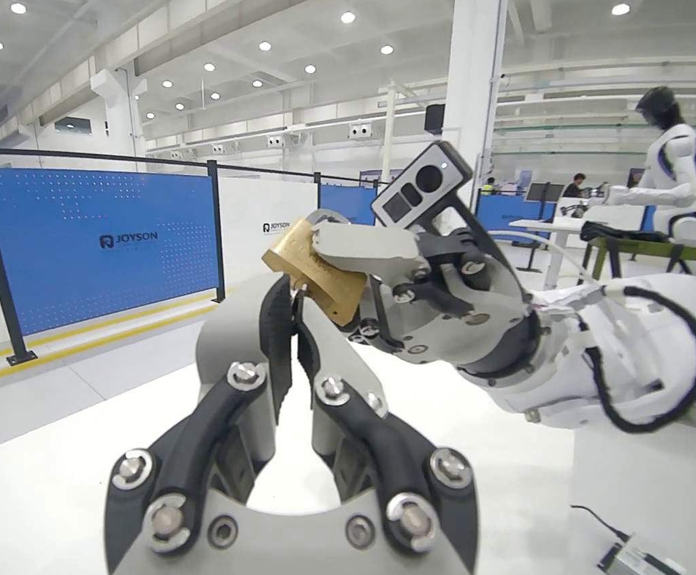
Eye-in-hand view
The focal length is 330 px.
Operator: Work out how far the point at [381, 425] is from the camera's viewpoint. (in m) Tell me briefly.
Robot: Seen from the camera, the point at [381, 425] lies at a depth of 0.08 m.
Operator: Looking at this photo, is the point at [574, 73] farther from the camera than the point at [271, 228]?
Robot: yep
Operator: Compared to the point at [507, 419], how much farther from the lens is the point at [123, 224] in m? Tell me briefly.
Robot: Relative to the point at [507, 419], the point at [123, 224] is further back by 1.40 m.
